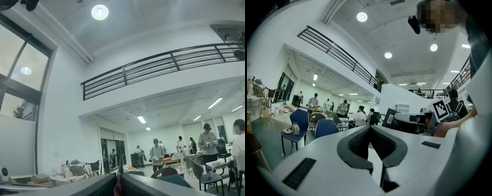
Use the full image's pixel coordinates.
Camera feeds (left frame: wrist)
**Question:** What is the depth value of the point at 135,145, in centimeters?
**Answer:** 680 centimeters

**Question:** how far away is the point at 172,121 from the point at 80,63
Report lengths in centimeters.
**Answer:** 609 centimeters

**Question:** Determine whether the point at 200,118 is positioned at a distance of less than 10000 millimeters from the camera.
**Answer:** yes

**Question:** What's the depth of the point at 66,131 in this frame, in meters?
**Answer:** 2.67 meters

